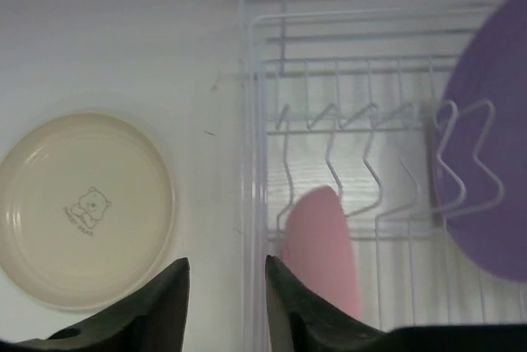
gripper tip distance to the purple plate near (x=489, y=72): 0.26 metres
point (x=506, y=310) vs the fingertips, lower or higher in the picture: lower
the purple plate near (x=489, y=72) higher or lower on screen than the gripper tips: higher
